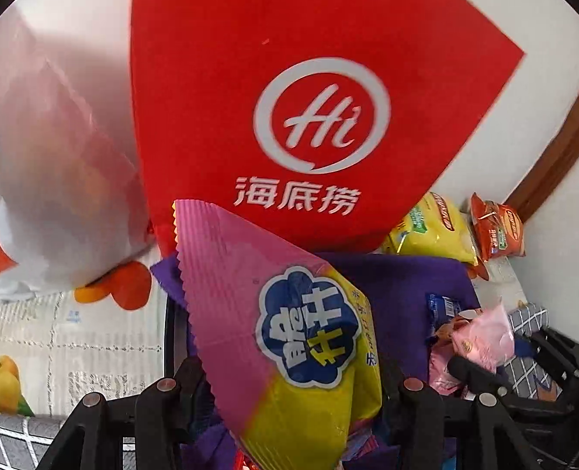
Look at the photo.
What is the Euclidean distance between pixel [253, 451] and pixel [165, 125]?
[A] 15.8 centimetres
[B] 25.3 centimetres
A
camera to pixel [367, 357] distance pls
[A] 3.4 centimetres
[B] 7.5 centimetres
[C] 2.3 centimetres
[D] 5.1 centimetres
B
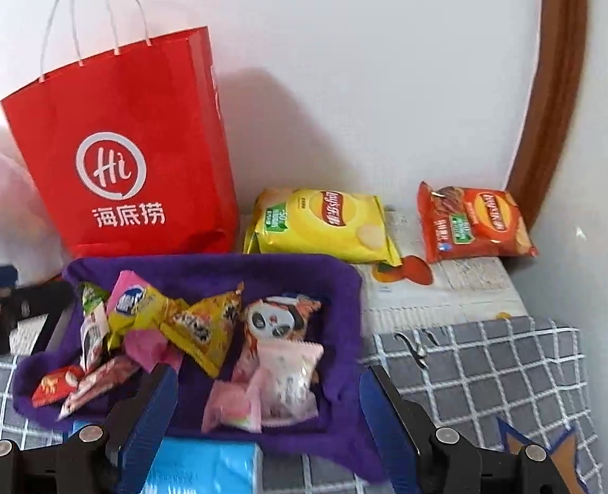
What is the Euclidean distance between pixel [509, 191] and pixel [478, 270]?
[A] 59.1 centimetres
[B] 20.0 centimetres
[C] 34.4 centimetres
B
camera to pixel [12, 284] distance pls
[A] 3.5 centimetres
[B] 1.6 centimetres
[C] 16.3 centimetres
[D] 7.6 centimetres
C
